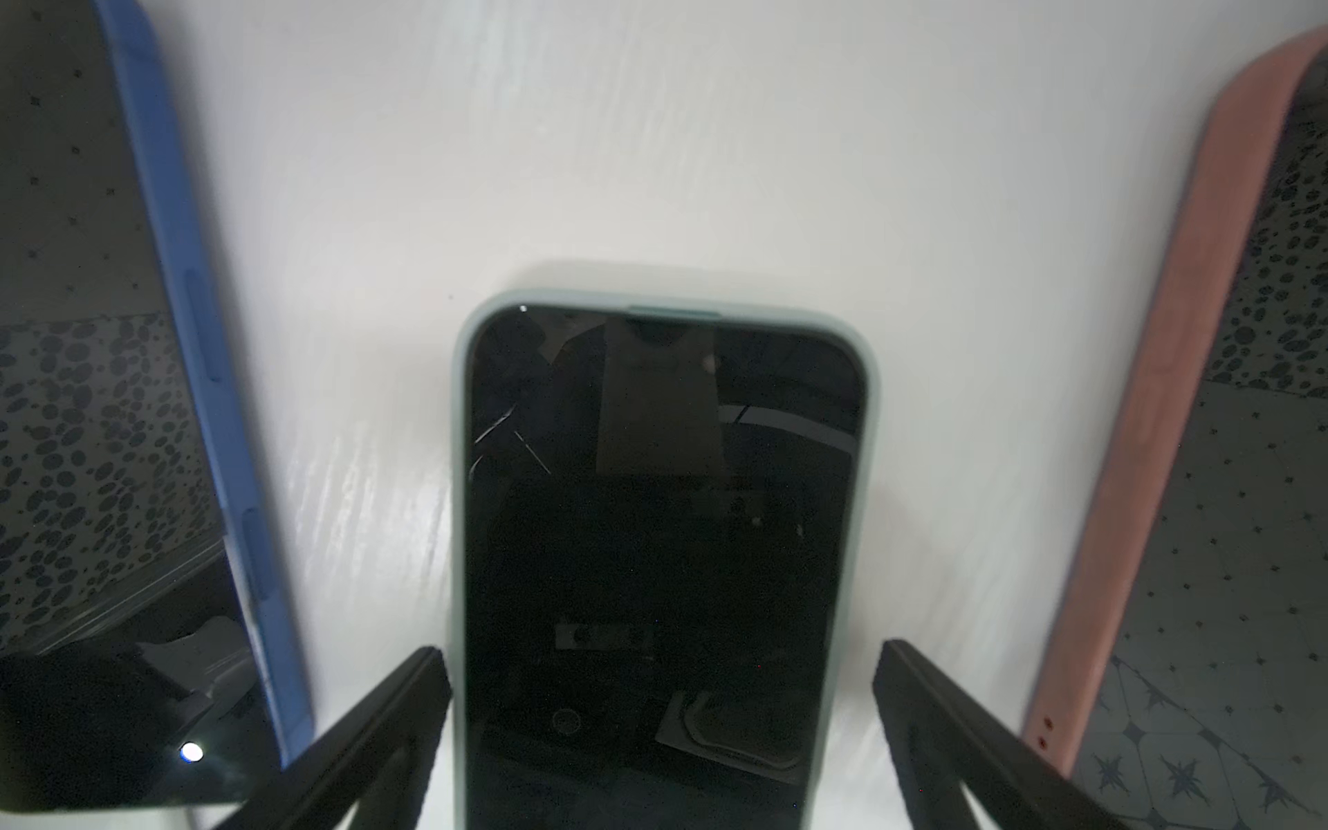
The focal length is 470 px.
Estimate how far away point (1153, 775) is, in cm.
9.6
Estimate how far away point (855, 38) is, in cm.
8.2
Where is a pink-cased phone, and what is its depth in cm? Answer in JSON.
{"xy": [1163, 468], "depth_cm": 8.5}
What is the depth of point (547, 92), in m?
0.083
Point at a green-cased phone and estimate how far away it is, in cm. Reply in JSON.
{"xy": [662, 503], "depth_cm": 8.6}
